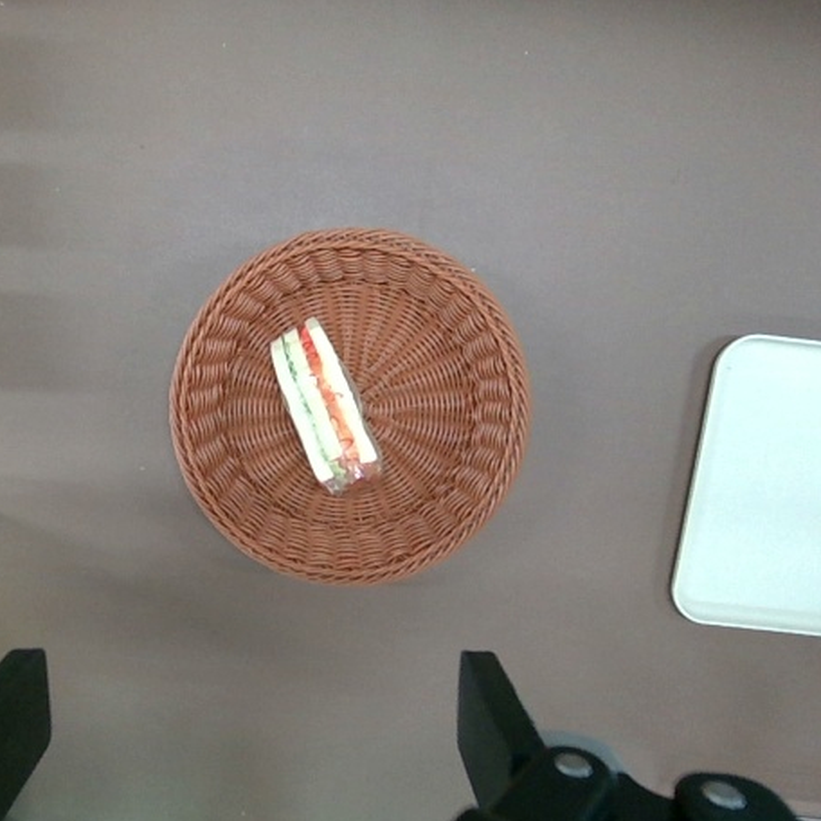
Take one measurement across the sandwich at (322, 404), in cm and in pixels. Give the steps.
Physical size ≈ 5.1 cm
Edges: (292, 417), (354, 392)
Size in pixels = √((354 - 292)² + (417 - 392)²) = 67 px
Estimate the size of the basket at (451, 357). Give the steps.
Physical size ≈ 29.5 cm
Edges: (170, 405), (530, 405)
Size in pixels = 530 - 170 = 360 px
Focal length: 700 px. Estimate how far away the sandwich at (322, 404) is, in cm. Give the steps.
Depth = focal length × physical size / size in pixels = 700 × 5.1 / 67 = 53.3 cm
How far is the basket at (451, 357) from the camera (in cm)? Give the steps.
Depth = focal length × physical size / size in pixels = 700 × 29.5 / 360 = 57.4 cm
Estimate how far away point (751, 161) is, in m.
0.594
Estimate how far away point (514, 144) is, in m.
0.596
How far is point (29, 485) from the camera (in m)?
0.647
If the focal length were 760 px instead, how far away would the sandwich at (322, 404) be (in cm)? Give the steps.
Depth = focal length × physical size / size in pixels = 760 × 5.1 / 67 = 57.9 cm
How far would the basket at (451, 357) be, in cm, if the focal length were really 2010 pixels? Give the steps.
Depth = focal length × physical size / size in pixels = 2010 × 29.5 / 360 = 164.7 cm
